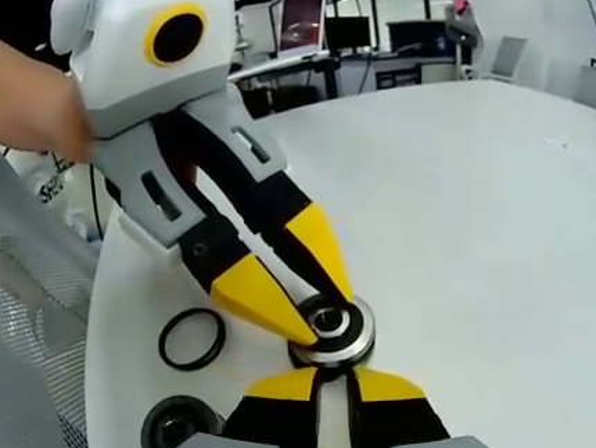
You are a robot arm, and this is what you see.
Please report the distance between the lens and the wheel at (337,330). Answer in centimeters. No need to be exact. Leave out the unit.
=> 12
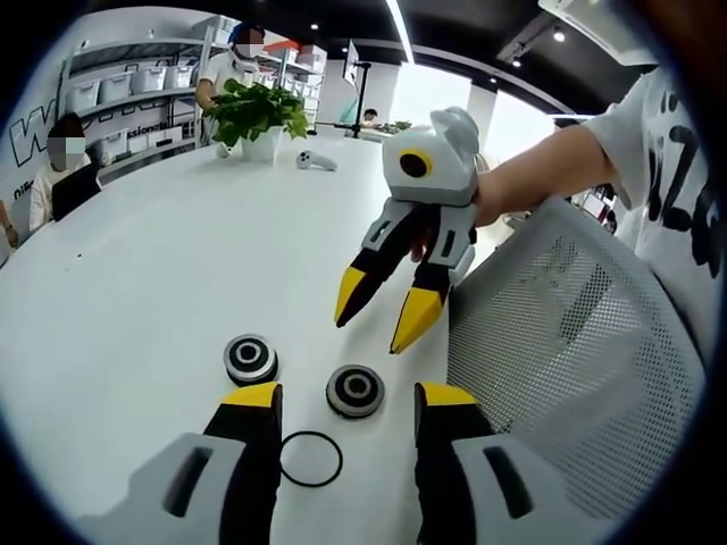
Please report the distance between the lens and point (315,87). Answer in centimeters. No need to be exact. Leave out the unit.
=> 329
